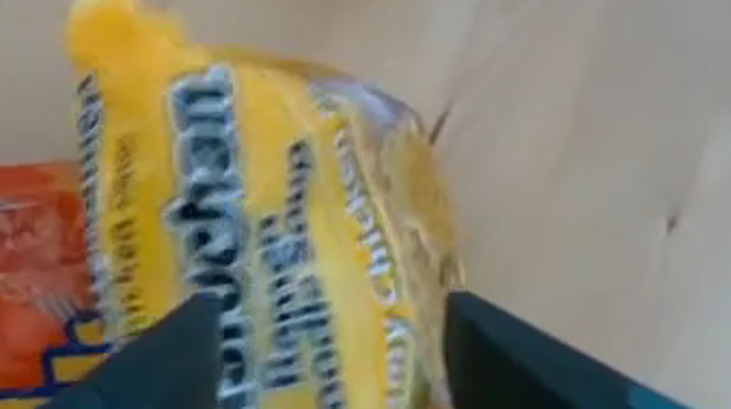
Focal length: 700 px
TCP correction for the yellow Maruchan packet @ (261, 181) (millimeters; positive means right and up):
-11, +6
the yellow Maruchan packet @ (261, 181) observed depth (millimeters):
154
